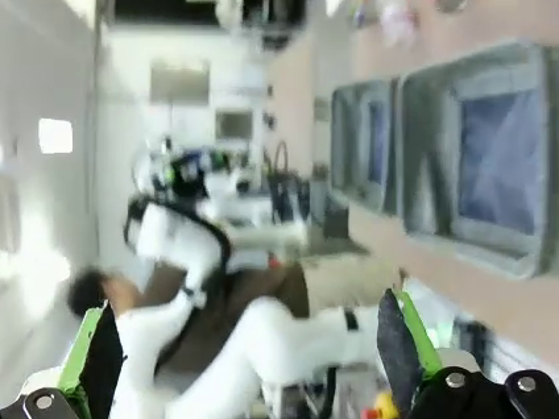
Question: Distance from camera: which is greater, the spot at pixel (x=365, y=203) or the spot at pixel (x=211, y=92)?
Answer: The spot at pixel (x=211, y=92).

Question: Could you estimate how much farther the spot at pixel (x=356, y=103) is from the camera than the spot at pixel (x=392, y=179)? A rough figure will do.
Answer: Approximately 26 cm.

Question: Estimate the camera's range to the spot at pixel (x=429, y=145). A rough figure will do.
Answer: Approximately 65 cm.

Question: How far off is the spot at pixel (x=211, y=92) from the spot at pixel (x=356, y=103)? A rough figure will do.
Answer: Approximately 546 cm.

